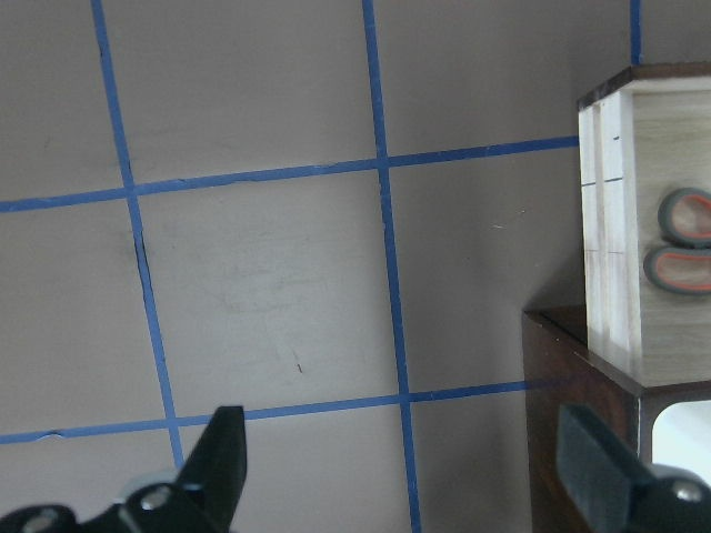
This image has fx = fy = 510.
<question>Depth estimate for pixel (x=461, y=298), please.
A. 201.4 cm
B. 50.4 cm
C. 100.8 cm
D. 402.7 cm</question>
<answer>B.</answer>
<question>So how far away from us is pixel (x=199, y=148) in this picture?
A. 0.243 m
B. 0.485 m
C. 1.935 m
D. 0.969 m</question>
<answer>B.</answer>
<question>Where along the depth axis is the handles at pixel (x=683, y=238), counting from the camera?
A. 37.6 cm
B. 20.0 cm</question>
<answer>A.</answer>
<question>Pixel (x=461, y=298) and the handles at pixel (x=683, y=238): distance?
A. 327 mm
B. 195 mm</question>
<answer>B.</answer>
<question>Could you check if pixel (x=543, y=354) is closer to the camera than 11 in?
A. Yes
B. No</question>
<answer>B.</answer>
